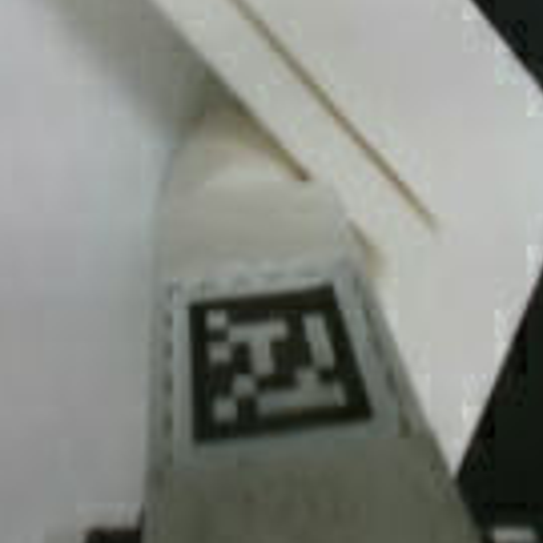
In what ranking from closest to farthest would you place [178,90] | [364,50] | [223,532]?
[223,532], [364,50], [178,90]

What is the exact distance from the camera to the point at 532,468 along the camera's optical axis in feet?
0.54

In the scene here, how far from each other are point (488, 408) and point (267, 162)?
7.7cm

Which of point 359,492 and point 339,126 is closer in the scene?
point 359,492

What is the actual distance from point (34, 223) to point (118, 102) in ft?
0.08

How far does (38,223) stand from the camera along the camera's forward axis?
13.3 centimetres

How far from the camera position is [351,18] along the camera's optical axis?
107 mm

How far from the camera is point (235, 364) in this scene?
0.08 meters

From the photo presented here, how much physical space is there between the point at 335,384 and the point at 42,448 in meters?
0.09

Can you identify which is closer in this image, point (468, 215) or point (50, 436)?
point (468, 215)

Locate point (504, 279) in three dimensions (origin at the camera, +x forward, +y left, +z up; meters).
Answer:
(0.121, -0.044, -0.001)

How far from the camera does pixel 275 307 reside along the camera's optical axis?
8.5cm

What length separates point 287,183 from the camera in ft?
0.37

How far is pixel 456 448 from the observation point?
0.414 feet

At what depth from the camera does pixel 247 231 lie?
0.10 meters

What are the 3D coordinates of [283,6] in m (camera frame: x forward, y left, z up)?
(0.105, -0.002, 0.025)

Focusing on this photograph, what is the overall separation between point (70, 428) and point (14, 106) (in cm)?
4.3

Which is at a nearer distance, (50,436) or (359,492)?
(359,492)

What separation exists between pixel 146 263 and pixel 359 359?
71 millimetres

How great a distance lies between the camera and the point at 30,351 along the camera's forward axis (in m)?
0.14

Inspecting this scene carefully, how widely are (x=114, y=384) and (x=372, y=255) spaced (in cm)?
6.2

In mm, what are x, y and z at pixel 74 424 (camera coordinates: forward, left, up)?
(143, 45, -20)

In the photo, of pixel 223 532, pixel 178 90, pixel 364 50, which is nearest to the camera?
pixel 223 532
